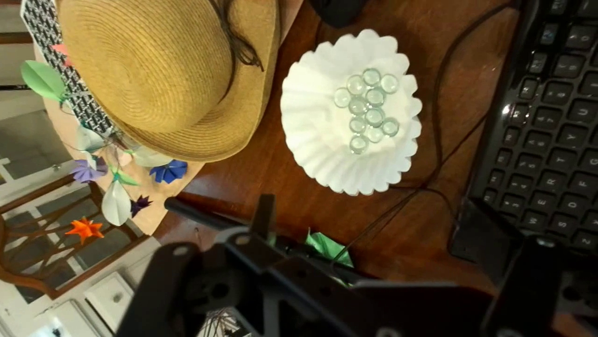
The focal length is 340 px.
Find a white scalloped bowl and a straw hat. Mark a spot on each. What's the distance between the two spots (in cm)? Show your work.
White scalloped bowl: at (313, 140), depth ≈ 36.8 cm
Straw hat: at (149, 70), depth ≈ 32.1 cm
Offset across the image ≈ 16.7 cm
Depth offset = 36.8 − 32.1 = 4.7 cm
Total distance = √(offset across the image² + depth offset²) = √(16.7² + 4.7²) = 17.3 cm
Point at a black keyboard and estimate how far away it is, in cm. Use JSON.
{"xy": [546, 154], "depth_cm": 26.3}
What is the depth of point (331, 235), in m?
0.457
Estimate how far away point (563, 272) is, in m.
0.095
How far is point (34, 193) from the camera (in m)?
1.487
